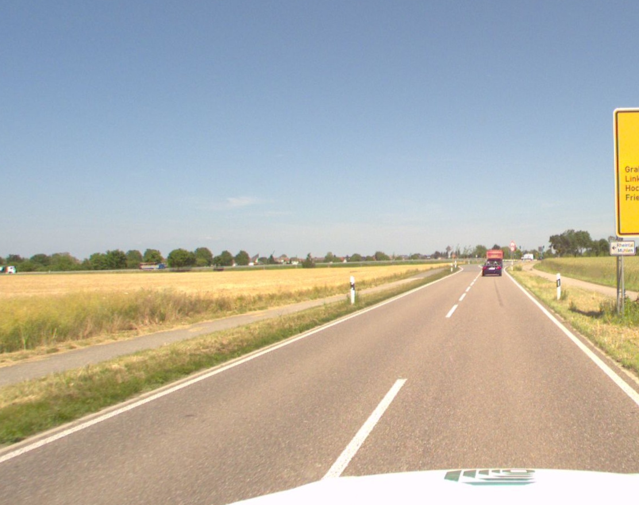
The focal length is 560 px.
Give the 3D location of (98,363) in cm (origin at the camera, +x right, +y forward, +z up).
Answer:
(-374, 1171, -200)

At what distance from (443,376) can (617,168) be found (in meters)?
7.88

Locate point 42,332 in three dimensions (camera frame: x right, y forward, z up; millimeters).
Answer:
(-6711, 17115, -2061)

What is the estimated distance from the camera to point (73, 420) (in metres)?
6.76

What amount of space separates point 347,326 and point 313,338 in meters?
2.05

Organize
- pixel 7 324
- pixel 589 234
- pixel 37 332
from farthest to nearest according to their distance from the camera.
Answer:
1. pixel 37 332
2. pixel 7 324
3. pixel 589 234

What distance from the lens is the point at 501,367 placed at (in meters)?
7.42

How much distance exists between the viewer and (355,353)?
966 cm

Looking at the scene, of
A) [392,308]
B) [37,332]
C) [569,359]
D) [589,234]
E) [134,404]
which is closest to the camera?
[134,404]

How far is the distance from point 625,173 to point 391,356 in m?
7.34

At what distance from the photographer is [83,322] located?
750 inches

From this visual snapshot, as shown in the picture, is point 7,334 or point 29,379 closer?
point 29,379

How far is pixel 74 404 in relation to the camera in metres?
7.19

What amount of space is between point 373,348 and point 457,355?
178 cm

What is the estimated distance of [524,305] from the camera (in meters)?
17.4

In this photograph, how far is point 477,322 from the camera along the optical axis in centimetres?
1322

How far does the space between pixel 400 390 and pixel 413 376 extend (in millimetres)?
737

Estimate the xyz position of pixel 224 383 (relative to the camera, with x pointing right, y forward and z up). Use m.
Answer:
(-1.13, 8.04, -1.71)

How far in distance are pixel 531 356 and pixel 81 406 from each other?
581cm

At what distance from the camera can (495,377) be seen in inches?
270

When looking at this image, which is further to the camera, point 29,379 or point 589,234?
point 589,234

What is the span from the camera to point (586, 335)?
32.7 feet

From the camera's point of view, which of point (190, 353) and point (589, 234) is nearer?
point (190, 353)
